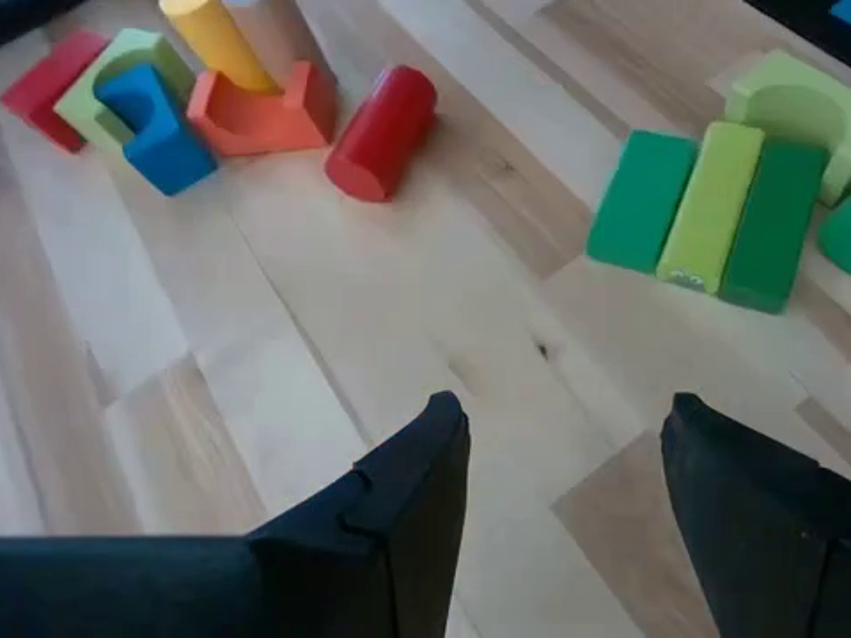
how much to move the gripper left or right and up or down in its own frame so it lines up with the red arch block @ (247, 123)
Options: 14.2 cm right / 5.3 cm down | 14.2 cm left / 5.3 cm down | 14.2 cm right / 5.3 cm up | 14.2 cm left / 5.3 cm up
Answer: 14.2 cm left / 5.3 cm up
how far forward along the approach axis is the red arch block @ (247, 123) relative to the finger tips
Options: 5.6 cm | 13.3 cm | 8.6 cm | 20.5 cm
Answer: 20.5 cm
